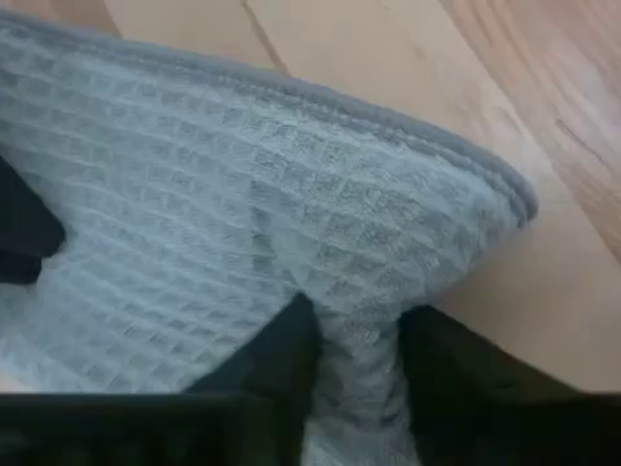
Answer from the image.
Is point x=236, y=259 more distant from the camera than 6 centimetres?
=> yep
What distance separates point x=616, y=373 from the camera? Reply in plain English.
=> Somewhere near 8.6 centimetres.
Check whether the distance from the camera to point x=148, y=117 exceeds 7.3 centimetres.
=> yep
How far does the camera sit from point x=171, y=312? Reply in plain English.
=> Depth: 11.2 centimetres.
